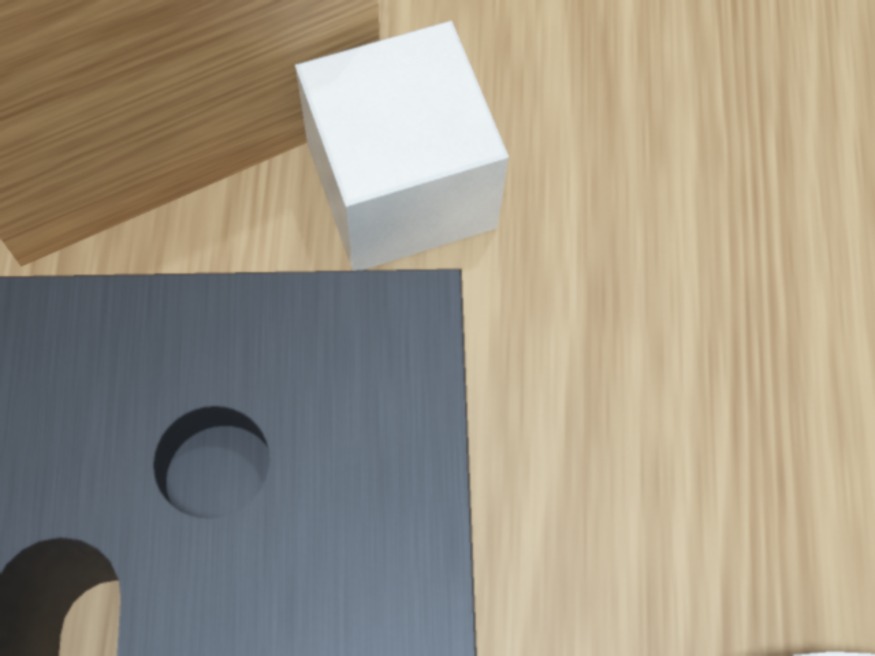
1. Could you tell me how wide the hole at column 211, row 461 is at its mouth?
20 mm.
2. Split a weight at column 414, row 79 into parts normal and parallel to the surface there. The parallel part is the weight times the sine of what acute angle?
0 deg.
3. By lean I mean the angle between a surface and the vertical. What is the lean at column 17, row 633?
0 deg.
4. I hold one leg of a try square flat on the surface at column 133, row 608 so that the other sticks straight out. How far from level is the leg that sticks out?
90 deg.
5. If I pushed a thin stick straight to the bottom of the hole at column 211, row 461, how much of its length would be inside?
13 mm.
